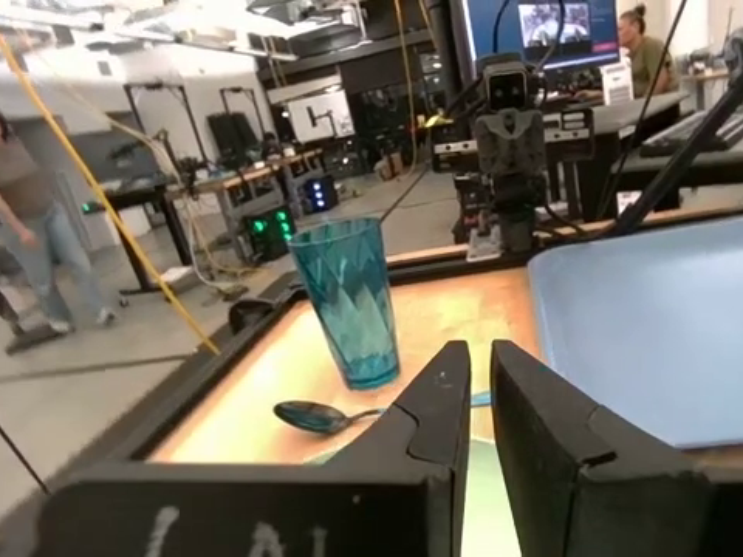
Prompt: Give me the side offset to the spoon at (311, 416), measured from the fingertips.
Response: Should be 11.5 cm to the left.

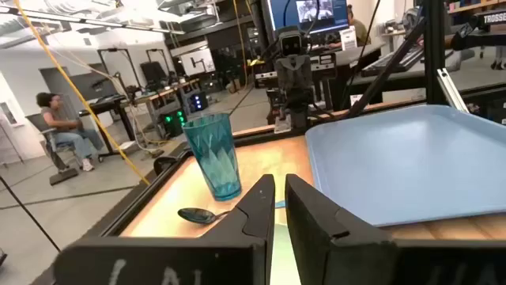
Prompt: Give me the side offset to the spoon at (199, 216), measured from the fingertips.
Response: Should be 10.6 cm to the left.

